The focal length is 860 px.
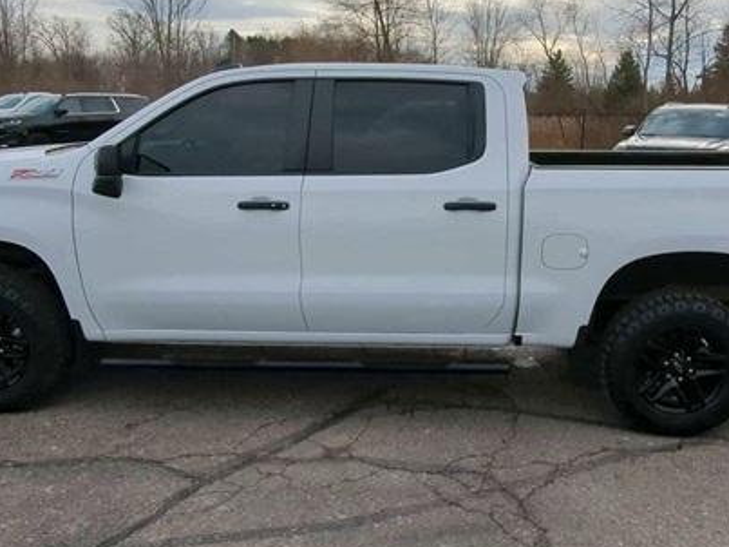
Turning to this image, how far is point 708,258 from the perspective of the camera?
4372 mm

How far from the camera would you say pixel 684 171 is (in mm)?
4290

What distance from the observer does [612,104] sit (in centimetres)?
3014

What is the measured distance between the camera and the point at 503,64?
1582 inches

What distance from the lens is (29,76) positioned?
45.4 m

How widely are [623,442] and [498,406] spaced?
0.76 metres

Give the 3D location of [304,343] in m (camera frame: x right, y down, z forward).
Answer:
(-0.32, 0.37, 4.56)

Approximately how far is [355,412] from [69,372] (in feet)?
5.44

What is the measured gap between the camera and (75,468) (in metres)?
4.05

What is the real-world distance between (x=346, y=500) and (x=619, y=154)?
10.2ft

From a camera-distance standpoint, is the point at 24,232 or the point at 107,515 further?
the point at 24,232

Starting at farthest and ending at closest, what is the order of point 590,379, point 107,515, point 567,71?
point 567,71, point 590,379, point 107,515

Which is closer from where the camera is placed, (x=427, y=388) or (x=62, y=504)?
(x=62, y=504)

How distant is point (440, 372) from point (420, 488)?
0.78 meters

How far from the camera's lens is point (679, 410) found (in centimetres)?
448

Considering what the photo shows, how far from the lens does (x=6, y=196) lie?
4.46m

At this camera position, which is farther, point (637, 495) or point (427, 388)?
point (427, 388)

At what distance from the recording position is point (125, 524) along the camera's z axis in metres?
3.52

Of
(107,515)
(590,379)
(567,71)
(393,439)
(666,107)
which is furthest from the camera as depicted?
(567,71)

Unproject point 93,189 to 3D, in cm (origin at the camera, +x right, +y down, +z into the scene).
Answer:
(-138, -43, 437)

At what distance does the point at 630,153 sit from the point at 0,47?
47.2 m

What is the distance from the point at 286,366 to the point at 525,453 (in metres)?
1.32

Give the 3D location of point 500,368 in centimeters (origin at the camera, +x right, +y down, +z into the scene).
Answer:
(72, 50, 455)
